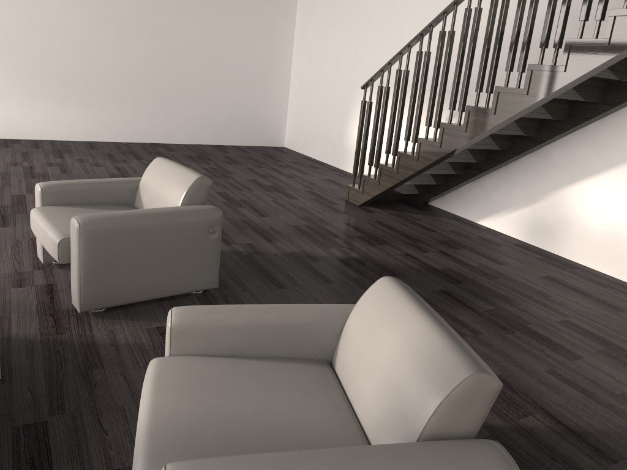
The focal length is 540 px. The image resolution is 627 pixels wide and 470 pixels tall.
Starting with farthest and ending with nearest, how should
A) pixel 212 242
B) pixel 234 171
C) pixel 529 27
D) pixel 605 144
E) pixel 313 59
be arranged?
pixel 313 59 → pixel 234 171 → pixel 605 144 → pixel 529 27 → pixel 212 242

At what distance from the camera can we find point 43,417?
2079 mm

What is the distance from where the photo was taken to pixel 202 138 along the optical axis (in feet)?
29.8

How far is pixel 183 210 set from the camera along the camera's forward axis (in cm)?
310

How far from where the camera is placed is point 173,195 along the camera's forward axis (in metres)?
3.28

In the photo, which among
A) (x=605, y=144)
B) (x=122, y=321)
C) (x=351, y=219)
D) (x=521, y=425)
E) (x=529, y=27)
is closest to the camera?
(x=521, y=425)

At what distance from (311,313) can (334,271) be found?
1.98 meters

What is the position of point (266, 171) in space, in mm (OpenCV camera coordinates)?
(-635, -574, 7356)

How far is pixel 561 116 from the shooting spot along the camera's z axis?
4.62m

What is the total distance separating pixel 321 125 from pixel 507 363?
6246 millimetres

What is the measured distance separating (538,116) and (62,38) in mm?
6541

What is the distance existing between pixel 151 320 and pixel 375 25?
18.4ft

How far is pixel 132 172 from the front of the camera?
6449mm

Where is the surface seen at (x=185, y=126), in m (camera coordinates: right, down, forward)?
(-2.10, -1.44, 8.88)

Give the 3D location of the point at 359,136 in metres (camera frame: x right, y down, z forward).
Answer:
(0.50, -0.85, 5.93)

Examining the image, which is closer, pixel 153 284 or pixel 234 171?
pixel 153 284

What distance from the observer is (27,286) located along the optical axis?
3.16 m

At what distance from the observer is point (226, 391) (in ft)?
5.43

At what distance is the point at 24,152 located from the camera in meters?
6.91

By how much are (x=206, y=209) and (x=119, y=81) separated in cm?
589

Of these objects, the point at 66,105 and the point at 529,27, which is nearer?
the point at 529,27

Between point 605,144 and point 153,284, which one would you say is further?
point 605,144

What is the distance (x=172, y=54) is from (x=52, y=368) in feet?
22.8
